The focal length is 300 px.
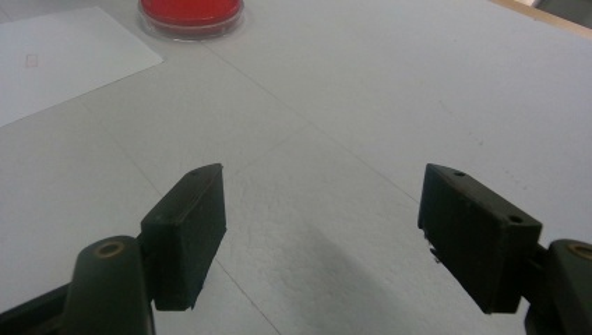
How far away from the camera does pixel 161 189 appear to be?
146mm

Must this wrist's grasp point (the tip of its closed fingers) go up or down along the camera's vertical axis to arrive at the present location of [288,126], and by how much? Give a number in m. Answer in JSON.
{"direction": "up", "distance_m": 0.031}

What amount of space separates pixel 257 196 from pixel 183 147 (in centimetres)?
5.1

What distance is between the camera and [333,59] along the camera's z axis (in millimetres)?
229

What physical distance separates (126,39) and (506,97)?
11.05 inches

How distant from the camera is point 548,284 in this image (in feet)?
0.20

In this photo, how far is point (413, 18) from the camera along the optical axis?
0.929ft

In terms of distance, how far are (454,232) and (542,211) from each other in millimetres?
119

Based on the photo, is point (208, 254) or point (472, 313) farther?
point (472, 313)

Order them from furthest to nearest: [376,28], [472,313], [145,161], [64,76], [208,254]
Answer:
[376,28] → [64,76] → [145,161] → [472,313] → [208,254]

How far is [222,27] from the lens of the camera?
230 mm

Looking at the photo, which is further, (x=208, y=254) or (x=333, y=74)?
(x=333, y=74)

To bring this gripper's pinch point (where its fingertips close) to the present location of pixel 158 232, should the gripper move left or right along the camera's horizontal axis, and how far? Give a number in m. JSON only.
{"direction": "left", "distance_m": 0.038}

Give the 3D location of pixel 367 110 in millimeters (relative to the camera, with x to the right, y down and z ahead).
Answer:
(47, -36, 196)

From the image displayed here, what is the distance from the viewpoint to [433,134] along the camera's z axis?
188 millimetres

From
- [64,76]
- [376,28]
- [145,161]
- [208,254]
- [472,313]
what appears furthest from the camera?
[376,28]

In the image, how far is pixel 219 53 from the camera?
0.721 feet

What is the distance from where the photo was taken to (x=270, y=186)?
153mm

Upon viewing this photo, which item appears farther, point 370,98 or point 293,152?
point 370,98

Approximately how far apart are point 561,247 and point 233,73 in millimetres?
192

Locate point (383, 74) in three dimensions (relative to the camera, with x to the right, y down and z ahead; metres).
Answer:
(0.065, -0.068, 0.223)

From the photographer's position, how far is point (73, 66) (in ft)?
0.64

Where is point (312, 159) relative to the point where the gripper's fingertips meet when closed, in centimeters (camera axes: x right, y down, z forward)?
(0.0, -1.1, 5.4)

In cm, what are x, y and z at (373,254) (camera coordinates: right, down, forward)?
(3.5, 3.9, 13.6)

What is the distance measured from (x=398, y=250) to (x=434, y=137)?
84 mm

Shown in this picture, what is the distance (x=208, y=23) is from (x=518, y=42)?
273 mm

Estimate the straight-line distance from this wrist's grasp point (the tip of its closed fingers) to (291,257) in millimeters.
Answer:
39
